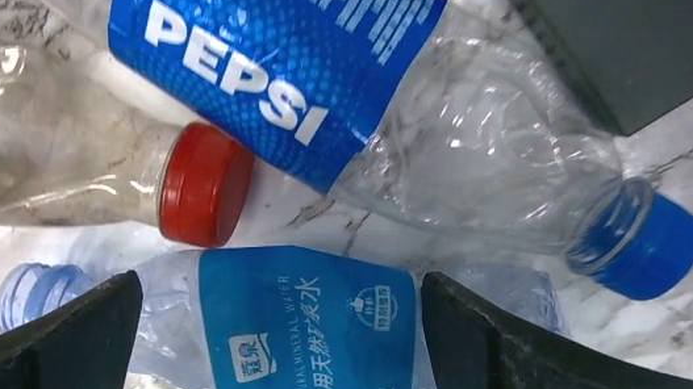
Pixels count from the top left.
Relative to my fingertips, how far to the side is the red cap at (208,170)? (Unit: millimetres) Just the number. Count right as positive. -21
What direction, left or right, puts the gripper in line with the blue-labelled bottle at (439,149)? right
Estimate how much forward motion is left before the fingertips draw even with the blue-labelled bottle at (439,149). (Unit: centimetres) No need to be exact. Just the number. 3
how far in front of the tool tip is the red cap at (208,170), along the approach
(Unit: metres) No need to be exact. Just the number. 0.03
